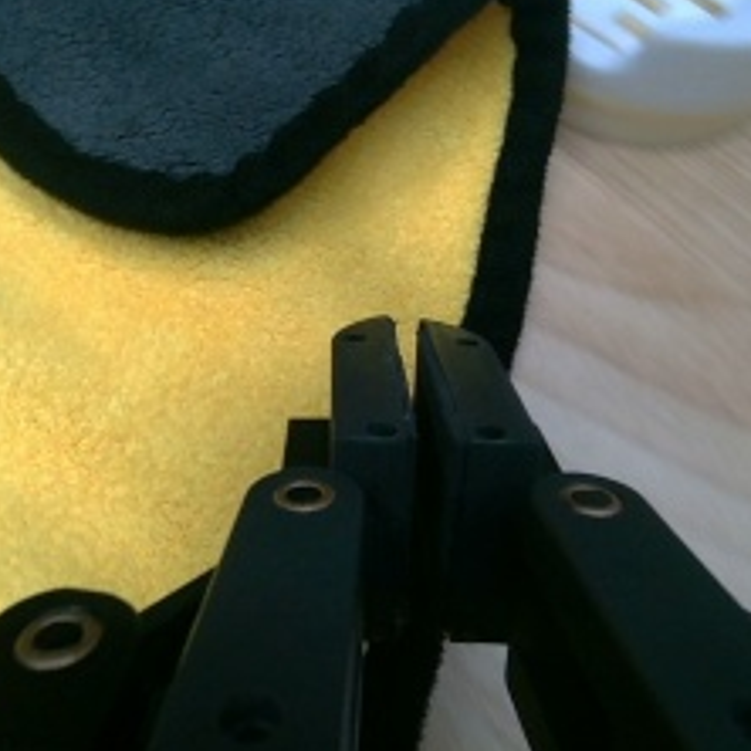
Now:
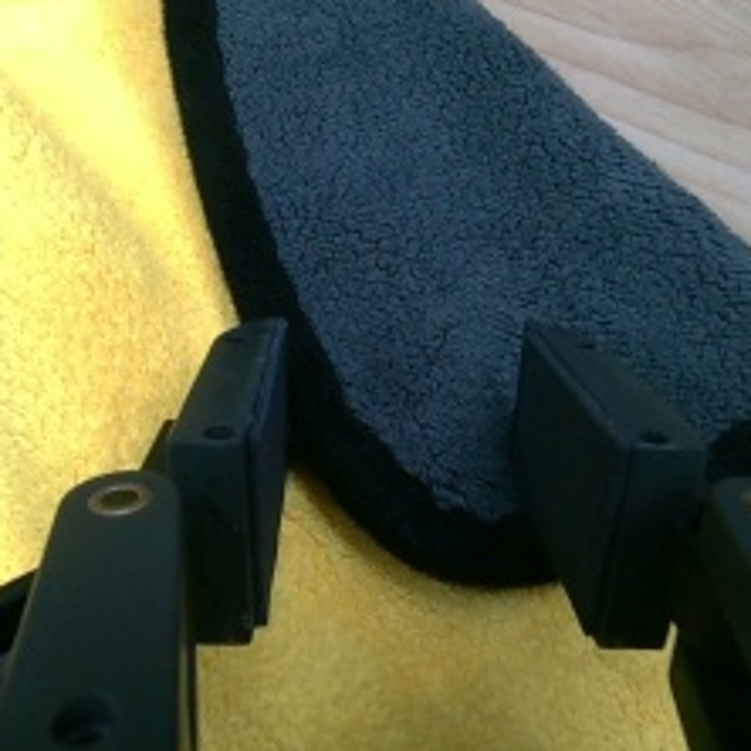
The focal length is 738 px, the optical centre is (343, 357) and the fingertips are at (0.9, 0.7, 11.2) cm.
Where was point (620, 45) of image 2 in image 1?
[608, 296]
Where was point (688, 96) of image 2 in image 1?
[690, 381]
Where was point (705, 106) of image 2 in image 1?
[710, 397]
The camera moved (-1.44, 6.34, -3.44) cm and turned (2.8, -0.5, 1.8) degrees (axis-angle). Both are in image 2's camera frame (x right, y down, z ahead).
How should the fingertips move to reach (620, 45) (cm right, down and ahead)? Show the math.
In image 1: (608, 296)
Lens distortion: small
With the camera's turn undone = (608, 296) rotated by (-2.8, 0.5, -1.8) degrees = (613, 324)
Parallax in y = 324 - 45 = 279 px
Pixels from centre = 324 - 357 = -33 px
Depth = (focal length * move down - pixels from centre * move ahead) / parallax = (738 * 6.34 - (-33) * (-3.44)) / 279 = (4678.92 - 113.52) / 279 = 4565.4 / 279 = 16.4 cm
Right of the camera = (x - centre x) * depth / focal length = (620 - 343) * 16.4 / 738 = 6.2 cm
Down from the camera = (y - centre y) * depth / focal length = (45 - 357) * 16.4 / 738 = -6.9 cm
Offset = (right, down, depth) - fingertips = (6.2, -6.9, 16.4) - (0.9, 0.7, 11.2) = (5.3, -7.6, 5.2) cm
Would closing now pinch that exact spot? no
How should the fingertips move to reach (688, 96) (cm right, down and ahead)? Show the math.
In image 1: (690, 381)
Lens distortion: small
With the camera's turn undone = (690, 381) rotated by (-2.8, 0.5, -1.8) degrees = (700, 406)
Parallax in y = 406 - 96 = 310 px
Pixels from centre = 406 - 357 = 49 px
Depth = (focal length * move down - pixels from centre * move ahead) / parallax = (738 * 6.34 - 49 * (-3.44)) / 310 = (4678.92 - (-168.56)) / 310 = 4847.48 / 310 = 15.6 cm
Right of the camera = (x - centre x) * depth / focal length = (688 - 343) * 15.6 / 738 = 7.3 cm
Down from the camera = (y - centre y) * depth / focal length = (96 - 357) * 15.6 / 738 = -5.5 cm
Offset = (right, down, depth) - fingertips = (7.3, -5.5, 15.6) - (0.9, 0.7, 11.2) = (6.4, -6.2, 4.4) cm
Would closing now pinch that exact spot? no
